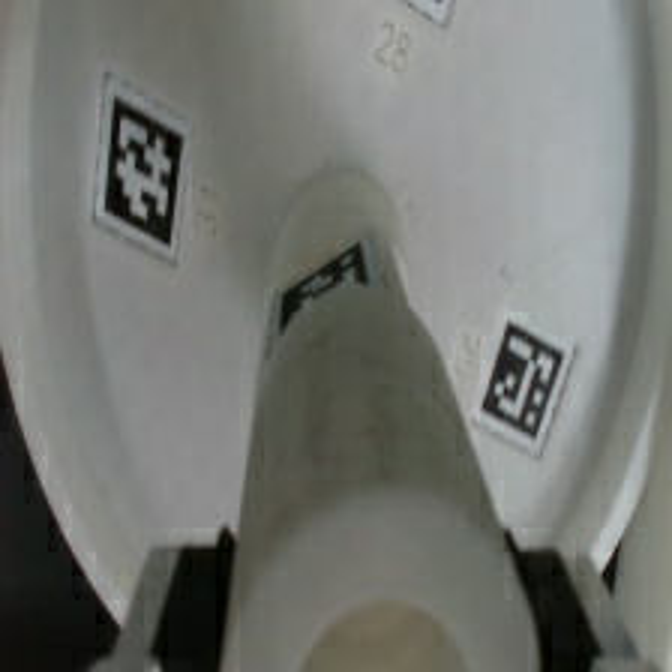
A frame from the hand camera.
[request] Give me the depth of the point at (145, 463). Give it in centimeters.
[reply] 16.6 centimeters
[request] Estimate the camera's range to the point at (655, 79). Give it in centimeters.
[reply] 13.4 centimeters
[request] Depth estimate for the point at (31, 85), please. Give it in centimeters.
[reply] 13.2 centimeters
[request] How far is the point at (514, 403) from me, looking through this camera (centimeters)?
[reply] 16.0 centimeters
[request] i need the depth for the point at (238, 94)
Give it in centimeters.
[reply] 13.7 centimeters
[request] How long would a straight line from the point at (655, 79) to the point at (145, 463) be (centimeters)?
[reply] 17.3 centimeters
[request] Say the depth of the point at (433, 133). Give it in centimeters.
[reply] 14.0 centimeters
